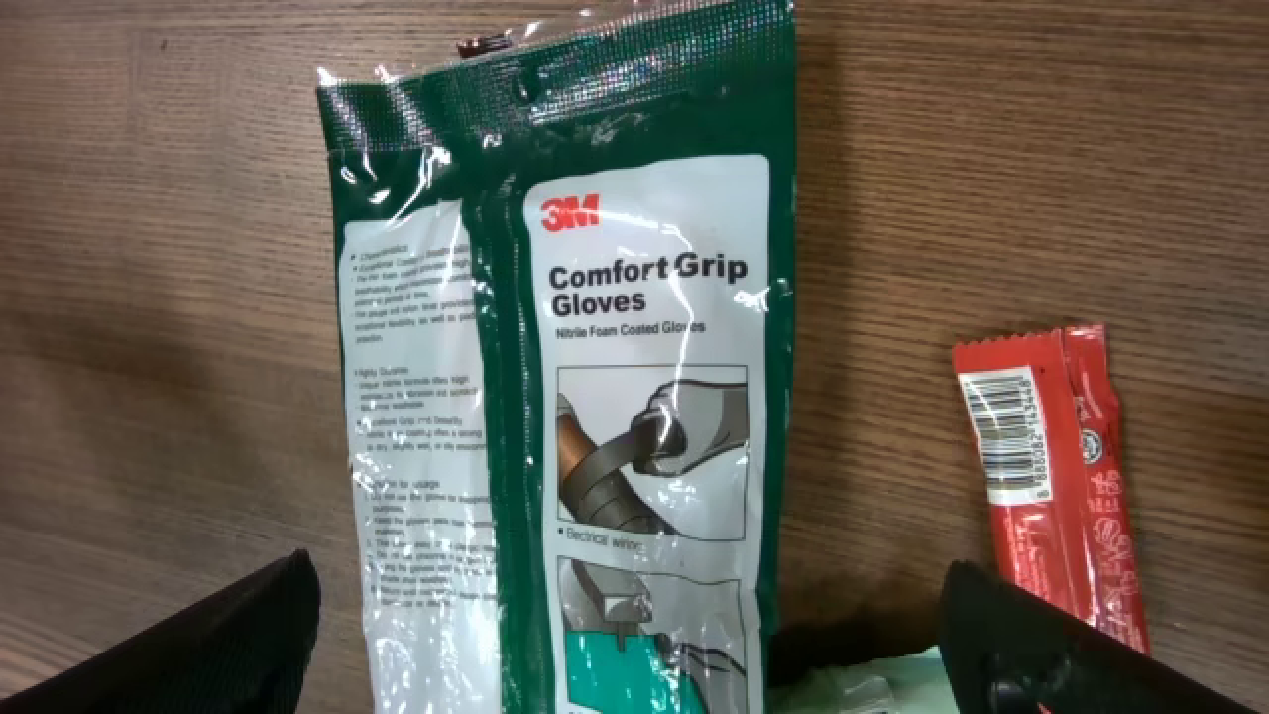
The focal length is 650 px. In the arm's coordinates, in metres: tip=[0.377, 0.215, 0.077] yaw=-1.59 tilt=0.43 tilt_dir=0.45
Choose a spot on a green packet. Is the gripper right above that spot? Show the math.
Green packet: at (562, 175)
Where the gripper would land: (673, 500)
Gap right in the picture ≈ -0.030 m
Gap up in the picture ≈ 0.076 m
Picture right, in the arm's axes = (cos(yaw), sin(yaw)) = (cos(-1.59), sin(-1.59)) = (-0.019, -1.000)
Picture up, in the arm's axes = (-sin(yaw), cos(yaw)) = (1.000, -0.019)
Move = gap right · picture right + gap up · picture up = -0.030 · (-0.019, -1.000) + 0.076 · (1.000, -0.019) = (0.077, 0.029) m
New position = tip + move = (0.377, 0.215) + (0.077, 0.029) = (0.454, 0.244) m
Length of the move = √(0.077² + 0.029²) = 0.082 m
Lined up (within 0.02 m)? 0.082 ≥ 0.02, so no
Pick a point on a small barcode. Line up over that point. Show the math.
Small barcode: at (1002, 399)
Where the gripper would land: (673, 500)
Gap right in the picture ≈ 0.076 m
Gap up in the picture ≈ 0.022 m
Picture right, in the arm's axes = (cos(yaw), sin(yaw)) = (cos(-1.59), sin(-1.59)) = (-0.019, -1.000)
Picture up, in the arm's axes = (-sin(yaw), cos(yaw)) = (1.000, -0.019)
Move = gap right · picture right + gap up · picture up = 0.076 · (-0.019, -1.000) + 0.022 · (1.000, -0.019) = (0.021, -0.076) m
New position = tip + move = (0.377, 0.215) + (0.021, -0.076) = (0.398, 0.139) m
Length of the move = √(0.021² + (-0.076)²) = 0.079 m
Already lined up (within 0.02 m)? 0.079 ≥ 0.02, so no
